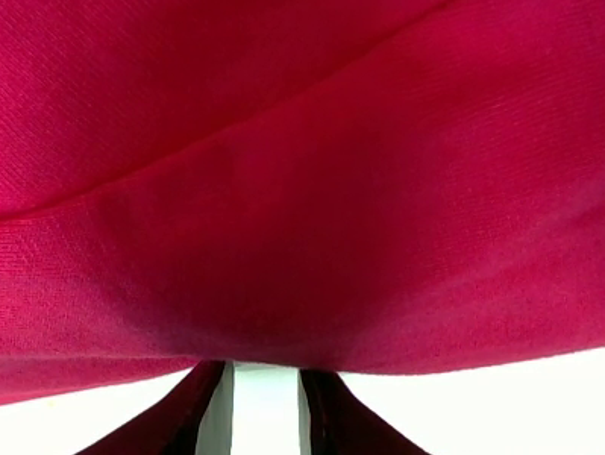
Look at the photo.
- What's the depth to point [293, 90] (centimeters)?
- 8.2cm
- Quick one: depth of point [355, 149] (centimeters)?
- 8.8cm
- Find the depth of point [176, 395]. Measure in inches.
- 4.2in
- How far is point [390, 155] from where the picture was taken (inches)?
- 3.5in
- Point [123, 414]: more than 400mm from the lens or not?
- no
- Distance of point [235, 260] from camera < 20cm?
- yes
